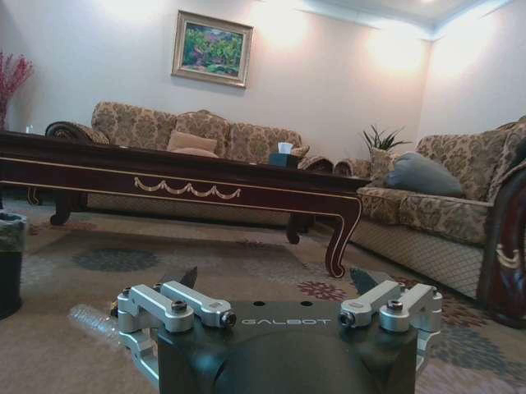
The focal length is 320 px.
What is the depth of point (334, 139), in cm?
379.8
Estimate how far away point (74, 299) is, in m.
1.028
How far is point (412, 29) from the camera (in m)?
3.855
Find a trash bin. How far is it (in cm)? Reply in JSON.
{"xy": [19, 222], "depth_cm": 88.2}
